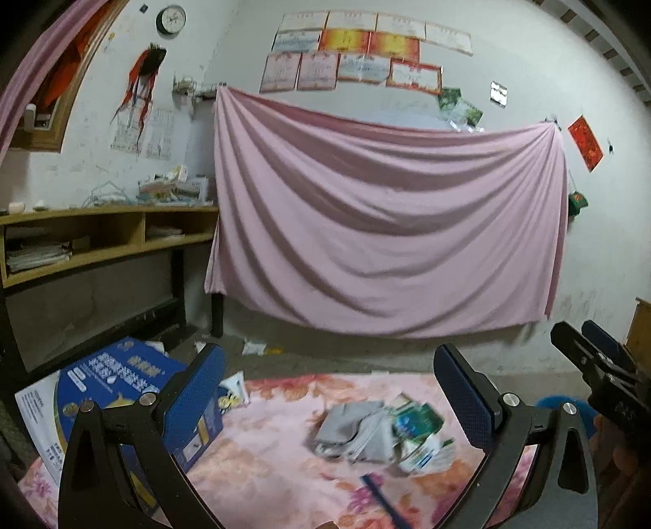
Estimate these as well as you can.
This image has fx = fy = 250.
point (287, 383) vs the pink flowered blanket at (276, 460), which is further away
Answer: point (287, 383)
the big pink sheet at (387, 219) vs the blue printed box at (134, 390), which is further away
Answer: the big pink sheet
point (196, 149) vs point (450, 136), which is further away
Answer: point (196, 149)
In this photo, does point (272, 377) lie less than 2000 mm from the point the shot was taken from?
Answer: yes
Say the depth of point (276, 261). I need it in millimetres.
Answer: roughly 1048 mm
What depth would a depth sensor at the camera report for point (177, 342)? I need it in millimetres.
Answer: roughly 1110 mm
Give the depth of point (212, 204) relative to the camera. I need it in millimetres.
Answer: roughly 1022 mm
